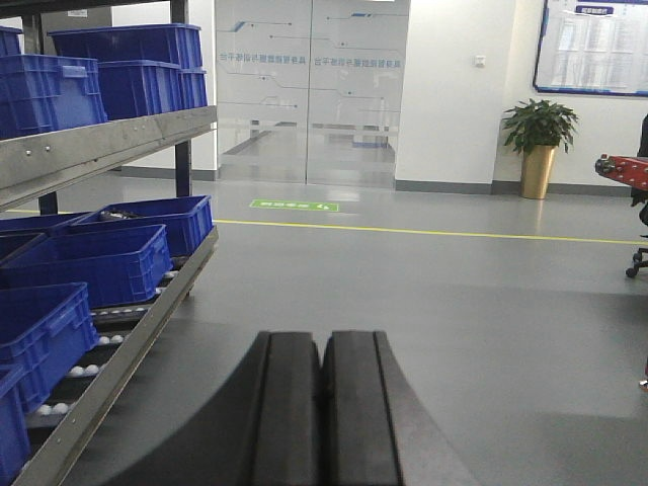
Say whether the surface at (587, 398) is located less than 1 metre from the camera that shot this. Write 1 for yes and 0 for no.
0
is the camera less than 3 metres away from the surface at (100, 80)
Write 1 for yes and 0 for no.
1
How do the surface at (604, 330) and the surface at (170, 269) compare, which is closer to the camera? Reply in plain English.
Between the surface at (170, 269) and the surface at (604, 330), the nearer to the camera turns out to be the surface at (170, 269).
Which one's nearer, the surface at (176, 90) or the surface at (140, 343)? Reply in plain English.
Comparing the surface at (176, 90) and the surface at (140, 343), the smaller distance from the camera belongs to the surface at (140, 343).
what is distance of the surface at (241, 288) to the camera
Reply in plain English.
From the viewpoint of this photo, the surface at (241, 288) is 2.47 metres away.
